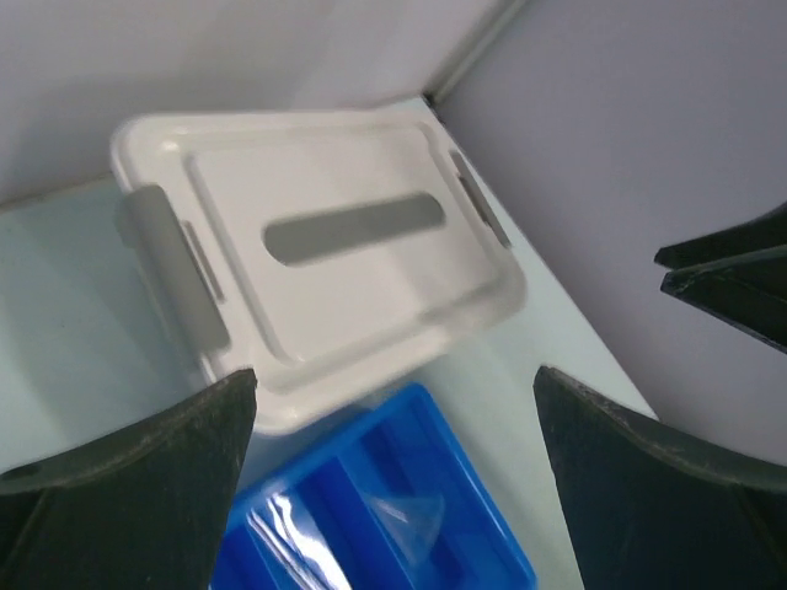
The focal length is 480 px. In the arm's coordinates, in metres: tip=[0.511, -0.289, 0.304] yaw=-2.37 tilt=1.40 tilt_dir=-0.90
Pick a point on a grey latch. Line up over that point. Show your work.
Grey latch: pixel (185, 264)
Where the gripper would land: (253, 441)
Offset right in the image: about -0.054 m
Offset up in the image: about 0.094 m
Image right, in the arm's axes = (cos(yaw), sin(yaw)) = (cos(-2.37), sin(-2.37)) = (-0.717, -0.697)
Image up, in the arm's axes = (-sin(yaw), cos(yaw)) = (0.697, -0.717)
Move = offset right * image right + offset up * image up = -0.054 * (-0.717, -0.697) + 0.094 * (0.697, -0.717) = (0.104, -0.030) m
Target = tip + move = (0.511, -0.289) + (0.104, -0.030) = (0.615, -0.319) m
Length of the move = sqrt(0.104^2 + (-0.030)^2) = 0.108 m
Lined up before the move (within 0.02 m)? 0.108 >= 0.02, so no
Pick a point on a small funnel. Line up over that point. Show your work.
Small funnel: pixel (412, 516)
Where the gripper would land: (253, 441)
Offset right in the image: about 0.187 m
Offset up in the image: about -0.024 m
Image right, in the arm's axes = (cos(yaw), sin(yaw)) = (cos(-2.37), sin(-2.37)) = (-0.717, -0.697)
Image up, in the arm's axes = (-sin(yaw), cos(yaw)) = (0.697, -0.717)
Move = offset right * image right + offset up * image up = 0.187 * (-0.717, -0.697) + (-0.024) * (0.697, -0.717) = (-0.151, -0.113) m
Target = tip + move = (0.511, -0.289) + (-0.151, -0.113) = (0.360, -0.402) m
Length of the move = sqrt((-0.151)^2 + (-0.113)^2) = 0.189 m
Lined up before the move (within 0.02 m)? 0.189 >= 0.02, so no
